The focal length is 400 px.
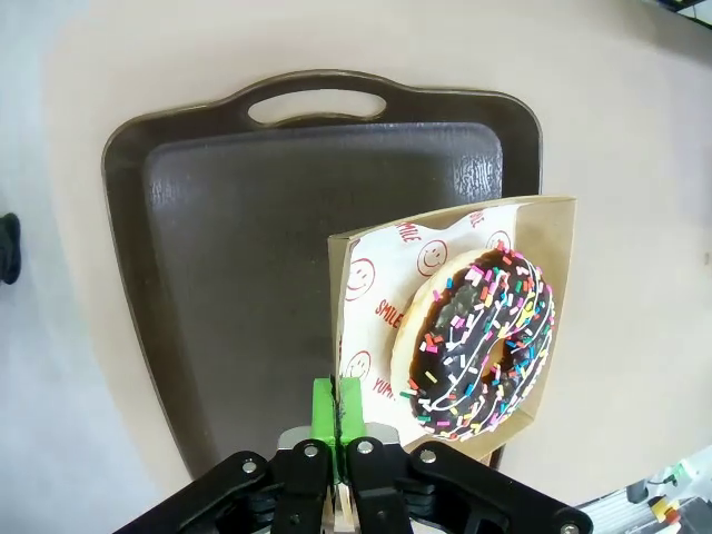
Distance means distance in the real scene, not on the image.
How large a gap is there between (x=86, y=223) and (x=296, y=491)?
0.274m

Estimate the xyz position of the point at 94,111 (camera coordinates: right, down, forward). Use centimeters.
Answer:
(-18.4, -11.7, 23.4)

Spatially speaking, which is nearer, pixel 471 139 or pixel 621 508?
pixel 471 139

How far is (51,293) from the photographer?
0.279 meters

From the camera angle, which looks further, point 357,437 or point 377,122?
point 377,122

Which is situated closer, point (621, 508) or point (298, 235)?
point (298, 235)

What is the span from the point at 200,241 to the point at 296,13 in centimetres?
17.0

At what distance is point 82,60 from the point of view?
0.219 m

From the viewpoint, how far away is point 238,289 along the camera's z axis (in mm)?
286

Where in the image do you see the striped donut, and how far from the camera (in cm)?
(478, 339), 16.1 cm

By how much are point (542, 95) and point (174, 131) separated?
258 millimetres

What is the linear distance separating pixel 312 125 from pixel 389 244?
0.446ft

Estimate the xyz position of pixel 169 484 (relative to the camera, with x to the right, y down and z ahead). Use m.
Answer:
(-0.192, 0.224, 0.362)

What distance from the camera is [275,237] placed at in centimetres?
27.4

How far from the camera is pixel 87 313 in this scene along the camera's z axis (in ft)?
0.944

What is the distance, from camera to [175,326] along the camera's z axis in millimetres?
292

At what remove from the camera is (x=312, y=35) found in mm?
230

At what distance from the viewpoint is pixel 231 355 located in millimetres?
305
